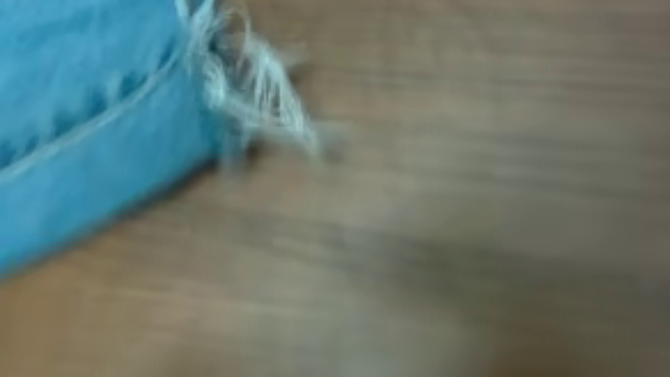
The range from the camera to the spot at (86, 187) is 16.4 centimetres.
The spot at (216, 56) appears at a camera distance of 16.4 centimetres.
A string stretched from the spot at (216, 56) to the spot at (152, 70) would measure 1.5 centimetres.
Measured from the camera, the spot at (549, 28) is 15.4 centimetres away.
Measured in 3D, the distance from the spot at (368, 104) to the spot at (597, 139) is 4.3 centimetres.
